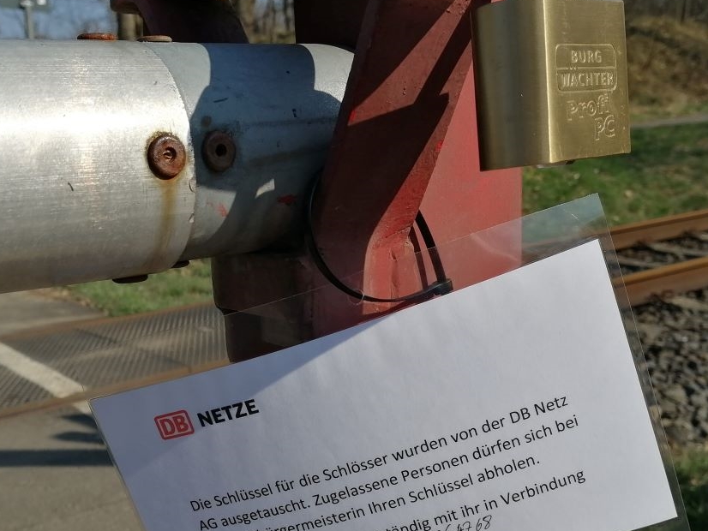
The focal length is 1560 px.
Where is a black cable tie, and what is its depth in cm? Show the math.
Location: (360, 295)
Edges: (307, 238), (452, 286)
Size in pixels = sqrt((452 - 307)^2 + (286 - 238)^2) = 153 px
Physical size: about 6.0 cm
Distance = focal length * physical size / size in pixels = 1560 * 6.0 / 153 = 61.2 cm
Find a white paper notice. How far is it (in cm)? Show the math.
Location: (397, 450)
Edges: (142, 516), (640, 389)
Size in pixels = sqrt((640 - 142)^2 + (516 - 389)^2) = 514 px
Physical size: about 20.2 cm
Distance = focal length * physical size / size in pixels = 1560 * 20.2 / 514 = 61.3 cm
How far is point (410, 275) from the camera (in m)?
0.616
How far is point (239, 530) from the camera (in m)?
0.622
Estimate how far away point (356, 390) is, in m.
0.607
